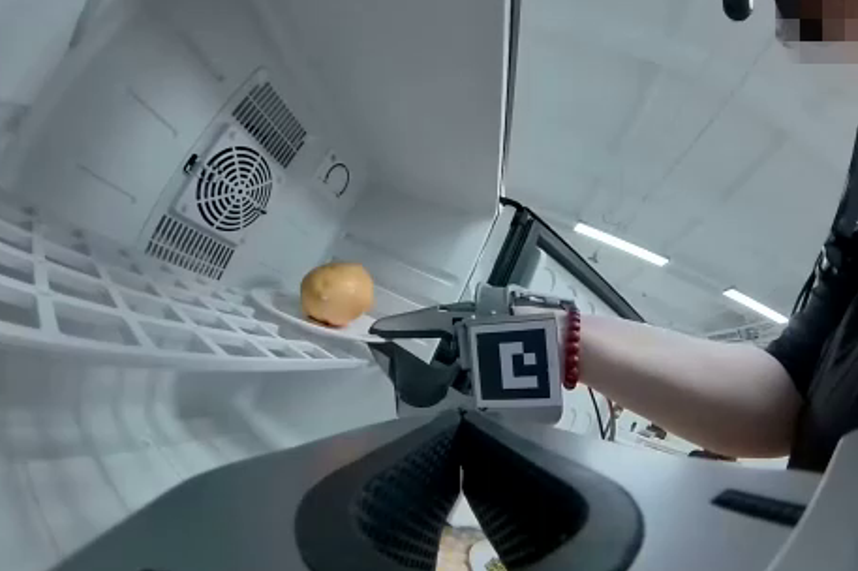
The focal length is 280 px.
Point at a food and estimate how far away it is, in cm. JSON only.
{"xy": [337, 292], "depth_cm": 25.0}
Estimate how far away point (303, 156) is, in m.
0.30
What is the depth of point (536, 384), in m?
0.16
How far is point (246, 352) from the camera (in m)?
0.13
